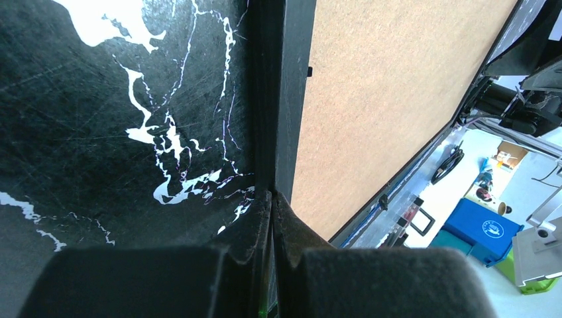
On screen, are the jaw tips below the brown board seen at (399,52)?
yes
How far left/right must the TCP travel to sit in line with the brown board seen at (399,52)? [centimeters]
8.3 cm right
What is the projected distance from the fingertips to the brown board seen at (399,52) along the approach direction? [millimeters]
93 mm
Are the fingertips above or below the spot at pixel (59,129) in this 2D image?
below
